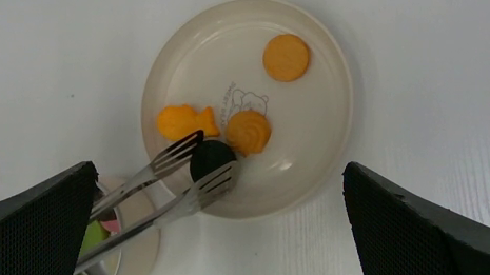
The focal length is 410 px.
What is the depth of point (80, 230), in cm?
13.5
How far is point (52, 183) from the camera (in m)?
0.116
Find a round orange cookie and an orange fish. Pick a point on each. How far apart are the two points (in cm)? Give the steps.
Round orange cookie: at (286, 54), depth ~ 36.2 cm
Orange fish: at (178, 120), depth ~ 38.7 cm
Difference across the image ~ 11.3 cm
Depth difference = 38.7 - 36.2 = 2.5 cm
Distance = sqrt(difference across the image**2 + depth difference**2) = sqrt(11.3**2 + 2.5**2) = 11.6 cm
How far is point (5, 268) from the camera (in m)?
0.088
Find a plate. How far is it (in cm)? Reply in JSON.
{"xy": [209, 65], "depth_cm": 40.1}
